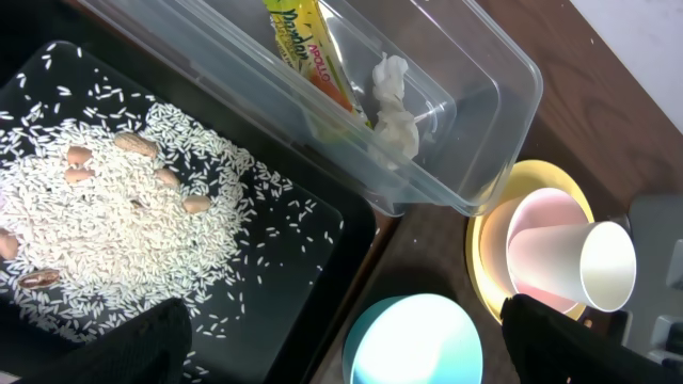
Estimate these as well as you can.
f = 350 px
From the camera's viewpoint, the farther of the surface at 443,45 and the surface at 160,277 is the surface at 443,45.
The straight-line distance between the surface at 443,45 and the surface at 221,198 is 213 mm.
The range from the camera to the surface at 10,82 is 217 mm.
The distance from the camera to the surface at 496,48 comes out to 254 mm.
The actual distance between the surface at 10,82 and the surface at 160,277 is close to 155 mm.
The depth of the surface at 188,331 is 96 mm.
In the real scene, the surface at 188,331 and the surface at 496,48 are separated by 265 mm, point to point.
